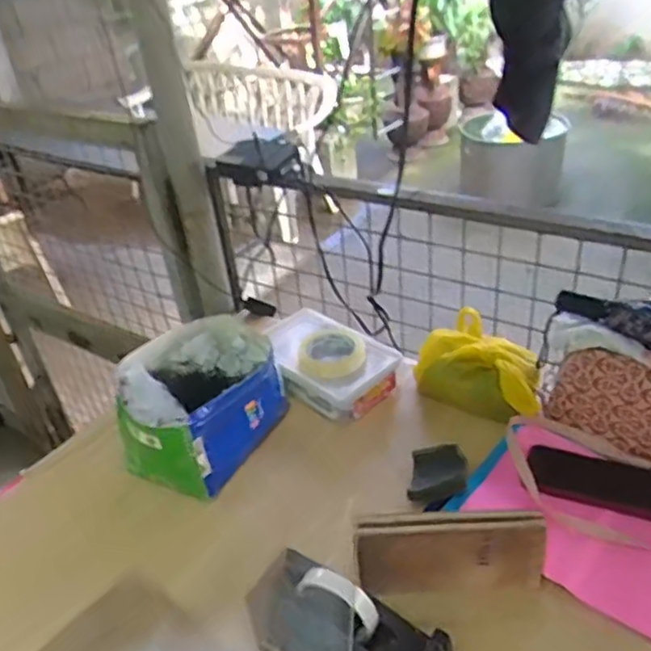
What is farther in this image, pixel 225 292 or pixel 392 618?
pixel 225 292

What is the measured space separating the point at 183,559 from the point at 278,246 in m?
0.65

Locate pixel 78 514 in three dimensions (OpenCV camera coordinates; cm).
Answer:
(-33.8, 25.9, 85.6)

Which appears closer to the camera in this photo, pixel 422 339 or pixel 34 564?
pixel 34 564

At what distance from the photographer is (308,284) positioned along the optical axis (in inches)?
48.35

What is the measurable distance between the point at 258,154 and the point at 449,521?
0.70 metres

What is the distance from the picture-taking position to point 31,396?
2397mm

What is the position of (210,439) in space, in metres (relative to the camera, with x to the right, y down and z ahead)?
(-0.155, 0.154, 0.844)

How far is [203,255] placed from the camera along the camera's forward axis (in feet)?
4.11

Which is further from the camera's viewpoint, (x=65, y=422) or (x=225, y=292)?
(x=65, y=422)

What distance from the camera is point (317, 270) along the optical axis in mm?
1190

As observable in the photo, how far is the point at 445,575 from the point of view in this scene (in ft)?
2.17

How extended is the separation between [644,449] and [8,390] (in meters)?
2.29

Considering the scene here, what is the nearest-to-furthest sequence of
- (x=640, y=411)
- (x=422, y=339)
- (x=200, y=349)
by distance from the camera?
(x=640, y=411) < (x=200, y=349) < (x=422, y=339)

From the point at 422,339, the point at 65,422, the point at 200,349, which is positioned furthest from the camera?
the point at 65,422

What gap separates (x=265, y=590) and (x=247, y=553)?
0.09 meters

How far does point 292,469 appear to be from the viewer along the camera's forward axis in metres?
0.90

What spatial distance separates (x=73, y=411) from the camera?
2337mm

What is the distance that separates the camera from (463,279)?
3.397 ft

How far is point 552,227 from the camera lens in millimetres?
891

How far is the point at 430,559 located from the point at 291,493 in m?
0.24

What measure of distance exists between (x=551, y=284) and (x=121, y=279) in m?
1.01

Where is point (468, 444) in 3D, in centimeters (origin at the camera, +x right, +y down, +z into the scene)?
(22.6, 18.8, 99.1)
